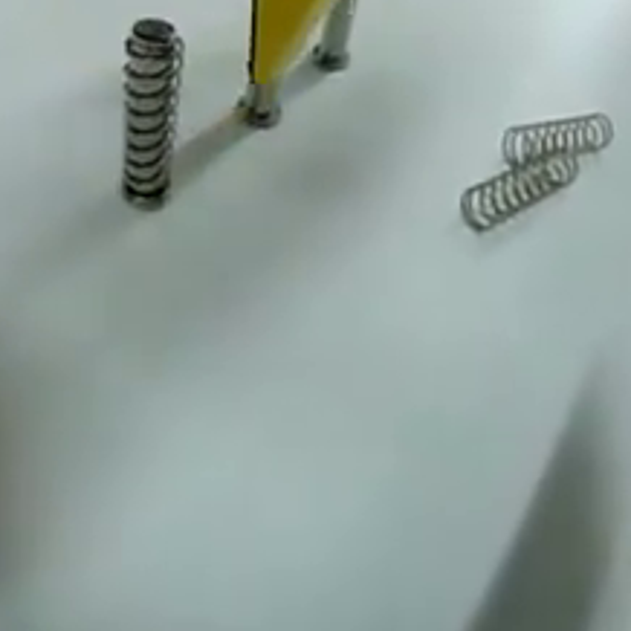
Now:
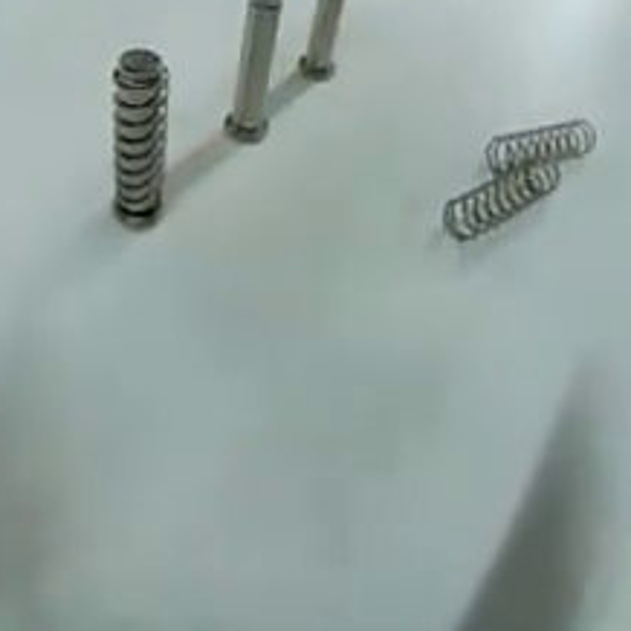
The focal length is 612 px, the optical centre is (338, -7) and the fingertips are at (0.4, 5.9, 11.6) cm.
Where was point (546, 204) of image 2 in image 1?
[563, 196]
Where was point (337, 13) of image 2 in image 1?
[351, 7]
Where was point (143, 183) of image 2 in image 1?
[152, 161]
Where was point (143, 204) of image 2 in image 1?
[151, 184]
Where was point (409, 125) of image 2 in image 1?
[425, 116]
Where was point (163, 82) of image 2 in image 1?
[176, 53]
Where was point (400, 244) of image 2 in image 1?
[414, 234]
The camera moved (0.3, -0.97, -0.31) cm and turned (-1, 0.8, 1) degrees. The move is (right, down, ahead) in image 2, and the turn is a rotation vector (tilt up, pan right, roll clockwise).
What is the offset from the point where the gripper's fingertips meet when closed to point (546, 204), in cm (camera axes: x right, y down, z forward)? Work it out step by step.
Match in image 1: (563, 196)
Lens distortion: noticeable, but triangulation still works here
With the camera's turn undone = (563, 196) rotated by (1, -0.8, -1) degrees = (556, 179)
Disparity in y = 179 - 204 = -25 px
Pixels from centre = 179 - (-7) = 186 px
Depth = (focal length * move down - pixels from centre * move ahead) / disparity = (612 * (-0.97) - 186 * (-0.31)) / (-25) = (-593.64 - (-57.66)) / (-25) = -535.98 / (-25) = 21.4 cm
Right of the camera ≈ 7.9 cm
Down from the camera ≈ 8.1 cm
Offset = (right, down, depth) - fingertips = (7.9, 8.1, 21.4) - (0.4, 5.9, 11.6) = (7.5, 2.2, 9.8) cm
Between the fingers? no
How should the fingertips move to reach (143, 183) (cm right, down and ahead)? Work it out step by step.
Match in image 1: (152, 161)
Lens distortion: too large to triangulate
Estimated depth ≈ 16.5 cm
Right of the camera ≈ -5.7 cm
Down from the camera ≈ 5.5 cm
Offset = (right, down, depth) - fingertips = (-5.7, 5.5, 16.5) - (0.4, 5.9, 11.6) = (-6.1, -0.4, 4.9) cm
Between the fingers? no
